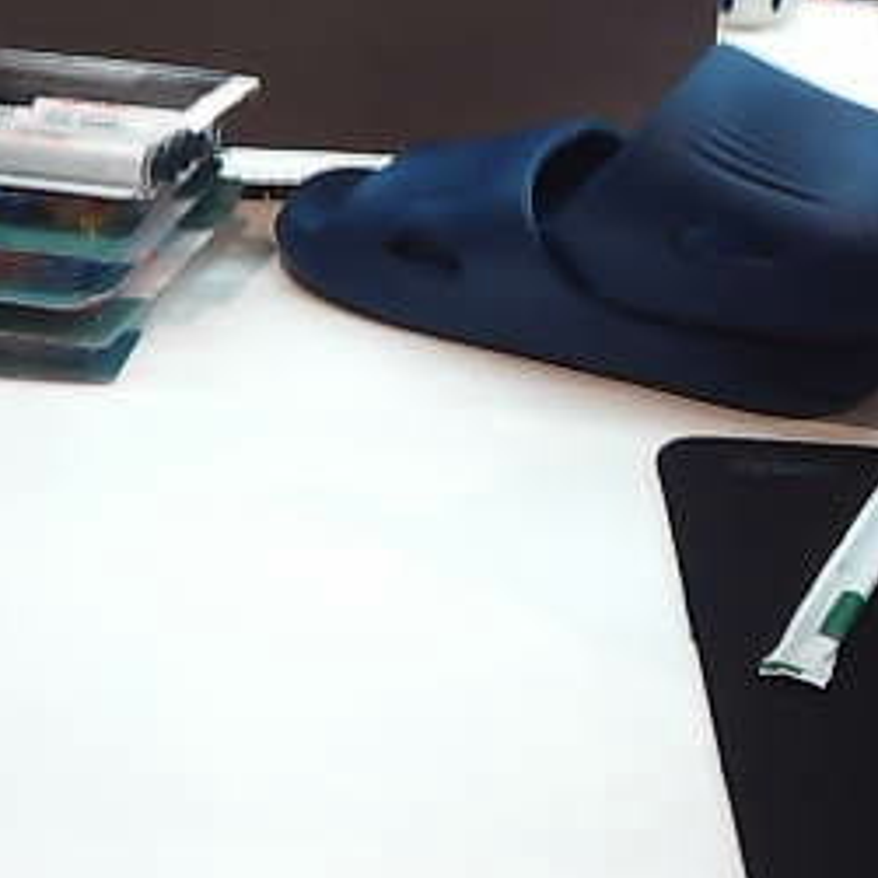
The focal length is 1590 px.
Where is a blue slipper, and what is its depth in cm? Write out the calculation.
Position in the image: (774, 204)
Opposite edges: (770, 335), (861, 107)
Span in the image = sqrt((861 - 770)^2 + (335 - 107)^2) = 245 px
True span ≈ 9.6 cm
Depth = focal length * true span / span in the image = 1590 * 9.6 / 245 = 62.3 cm
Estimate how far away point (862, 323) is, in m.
0.568
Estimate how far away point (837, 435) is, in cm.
58.1
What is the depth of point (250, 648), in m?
0.450
